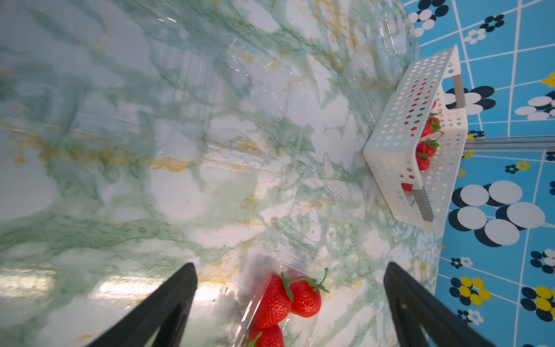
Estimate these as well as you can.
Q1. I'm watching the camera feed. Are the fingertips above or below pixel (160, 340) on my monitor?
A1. Above

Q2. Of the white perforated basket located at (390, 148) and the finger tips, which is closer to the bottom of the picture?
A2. The finger tips

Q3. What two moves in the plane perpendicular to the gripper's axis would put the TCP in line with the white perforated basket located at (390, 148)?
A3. 0.157 m to the right and 0.027 m down

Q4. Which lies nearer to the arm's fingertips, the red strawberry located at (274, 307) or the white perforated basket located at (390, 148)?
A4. The red strawberry

